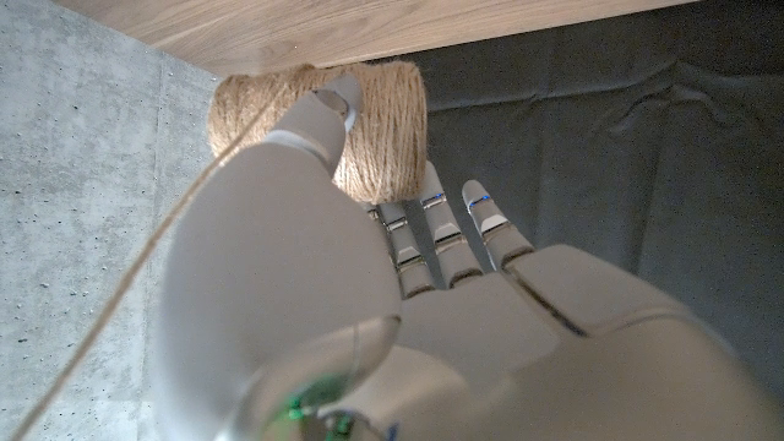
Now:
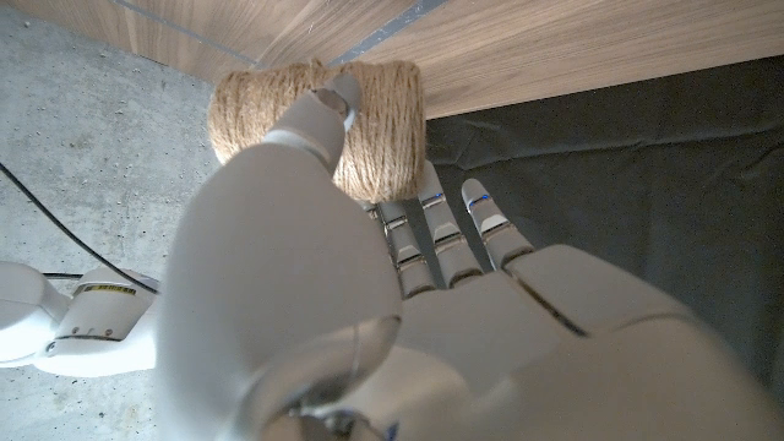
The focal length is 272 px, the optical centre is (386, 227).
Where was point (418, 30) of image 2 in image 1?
out of view
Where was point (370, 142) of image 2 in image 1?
moved
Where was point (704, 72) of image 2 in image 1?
[587, 25]
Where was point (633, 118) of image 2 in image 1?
[528, 70]
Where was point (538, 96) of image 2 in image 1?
[441, 43]
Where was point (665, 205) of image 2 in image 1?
[554, 159]
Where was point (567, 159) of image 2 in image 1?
[469, 115]
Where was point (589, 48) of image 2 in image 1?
out of view
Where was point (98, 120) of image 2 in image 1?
out of view
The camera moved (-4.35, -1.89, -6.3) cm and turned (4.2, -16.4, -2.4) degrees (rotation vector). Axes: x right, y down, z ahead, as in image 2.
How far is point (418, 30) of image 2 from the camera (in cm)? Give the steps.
Same point in image 1: out of view, so can't triangulate
Estimated depth ≈ 33.6 cm
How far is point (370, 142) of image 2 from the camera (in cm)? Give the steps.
Same point in image 1: it moved, so can't triangulate
Estimated depth ≈ 12.1 cm
